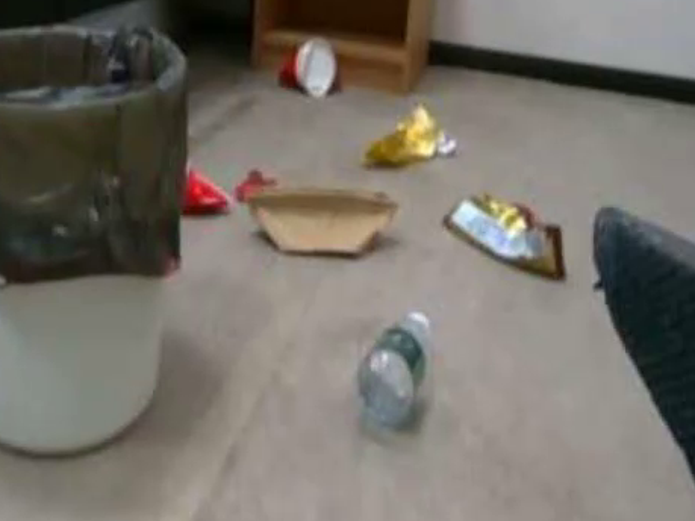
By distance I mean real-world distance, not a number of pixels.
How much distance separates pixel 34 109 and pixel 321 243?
537mm

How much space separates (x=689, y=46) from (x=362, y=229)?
1.094 metres

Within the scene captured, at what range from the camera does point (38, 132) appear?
52.2 centimetres

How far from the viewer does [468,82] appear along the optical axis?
70.81 inches

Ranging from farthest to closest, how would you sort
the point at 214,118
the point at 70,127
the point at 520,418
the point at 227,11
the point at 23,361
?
the point at 227,11, the point at 214,118, the point at 520,418, the point at 23,361, the point at 70,127

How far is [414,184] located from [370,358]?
56.8 cm

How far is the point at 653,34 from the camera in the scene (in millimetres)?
1781

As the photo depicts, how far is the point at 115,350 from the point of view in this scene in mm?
626

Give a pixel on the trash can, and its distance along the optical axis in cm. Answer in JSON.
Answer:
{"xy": [52, 229], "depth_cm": 54.6}

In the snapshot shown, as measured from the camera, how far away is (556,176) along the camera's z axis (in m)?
1.342

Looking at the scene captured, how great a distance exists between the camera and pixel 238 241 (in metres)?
1.020

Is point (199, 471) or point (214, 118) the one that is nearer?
point (199, 471)

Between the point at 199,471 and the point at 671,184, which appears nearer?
the point at 199,471

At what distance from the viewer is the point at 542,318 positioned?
939mm

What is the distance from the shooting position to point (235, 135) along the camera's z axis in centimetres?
137.0

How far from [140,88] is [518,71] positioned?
1459mm

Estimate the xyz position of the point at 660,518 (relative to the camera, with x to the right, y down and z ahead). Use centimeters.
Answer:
(26.4, 16.6, 68.1)

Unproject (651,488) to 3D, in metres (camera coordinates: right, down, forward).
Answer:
(0.267, 0.152, 0.709)
